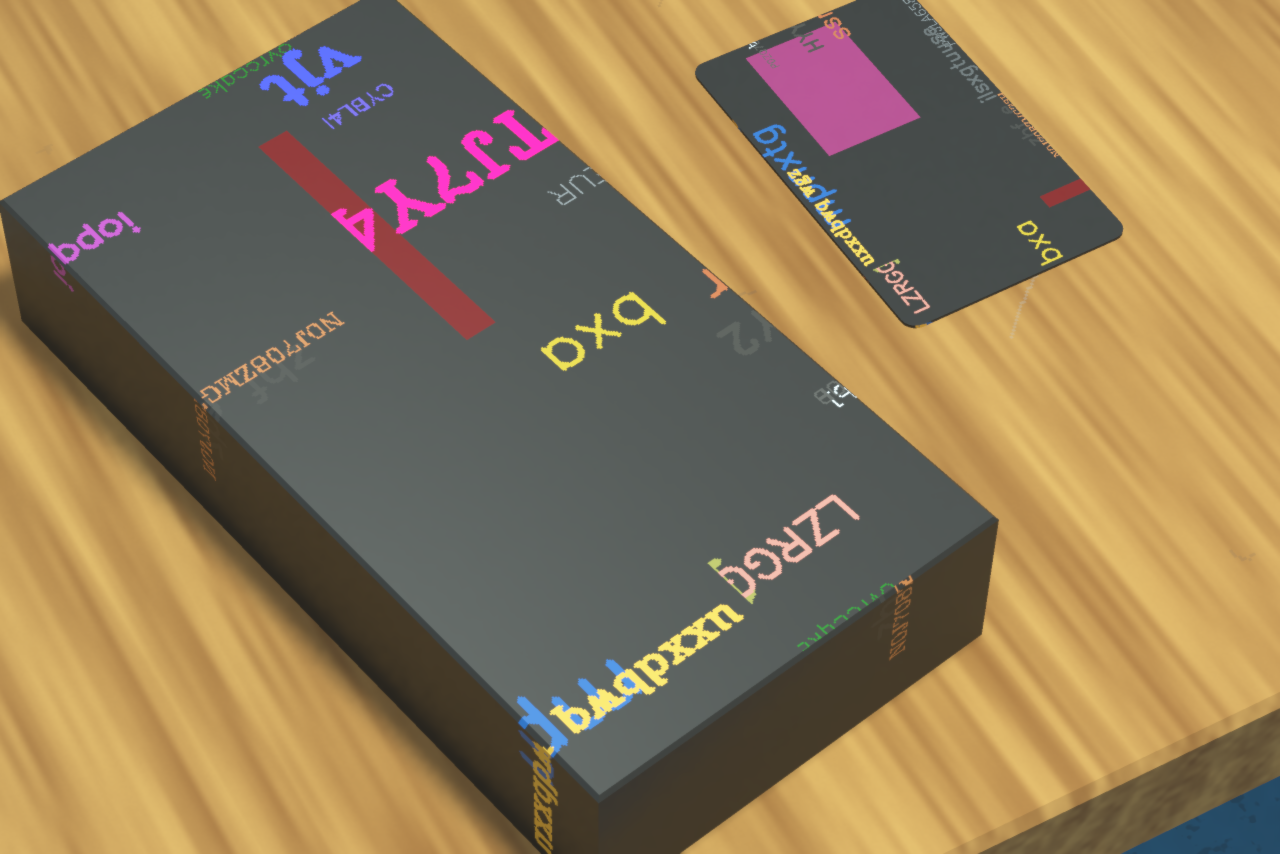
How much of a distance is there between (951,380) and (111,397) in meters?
0.17

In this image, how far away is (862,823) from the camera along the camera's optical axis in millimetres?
603

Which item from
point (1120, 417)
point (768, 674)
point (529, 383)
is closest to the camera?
point (768, 674)

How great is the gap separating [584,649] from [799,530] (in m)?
0.05

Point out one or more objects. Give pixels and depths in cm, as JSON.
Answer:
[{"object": "card", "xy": [908, 156], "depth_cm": 70.8}]

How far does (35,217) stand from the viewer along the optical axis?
2.118 feet

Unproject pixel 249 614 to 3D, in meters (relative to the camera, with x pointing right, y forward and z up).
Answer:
(-0.073, 0.631, -0.035)

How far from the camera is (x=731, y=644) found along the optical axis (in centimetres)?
58.3

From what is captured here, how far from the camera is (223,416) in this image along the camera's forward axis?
0.61 m

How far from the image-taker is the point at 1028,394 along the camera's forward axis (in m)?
0.67

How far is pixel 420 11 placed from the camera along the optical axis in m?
0.73

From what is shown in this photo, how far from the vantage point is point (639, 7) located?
0.74 m

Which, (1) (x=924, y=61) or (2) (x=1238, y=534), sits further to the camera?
(1) (x=924, y=61)

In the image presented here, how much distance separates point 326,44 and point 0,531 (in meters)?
0.12

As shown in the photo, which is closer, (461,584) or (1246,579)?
(461,584)

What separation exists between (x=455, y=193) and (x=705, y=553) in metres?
0.10

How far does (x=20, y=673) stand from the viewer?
0.62m

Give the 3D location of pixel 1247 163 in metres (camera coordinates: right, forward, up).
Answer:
(0.127, 0.708, 0.055)
